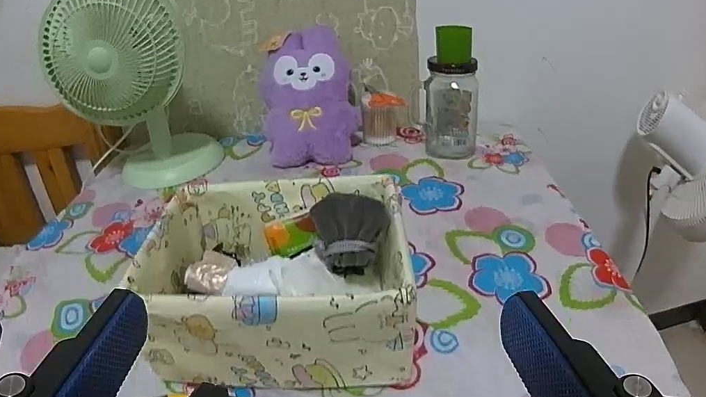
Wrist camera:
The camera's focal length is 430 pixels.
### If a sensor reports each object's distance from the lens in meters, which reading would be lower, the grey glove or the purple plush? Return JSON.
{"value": "the grey glove"}

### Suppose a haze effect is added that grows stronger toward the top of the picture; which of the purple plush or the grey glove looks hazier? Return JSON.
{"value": "the purple plush"}

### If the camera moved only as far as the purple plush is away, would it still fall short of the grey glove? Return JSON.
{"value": "no"}

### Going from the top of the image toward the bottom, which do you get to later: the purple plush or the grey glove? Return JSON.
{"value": "the grey glove"}

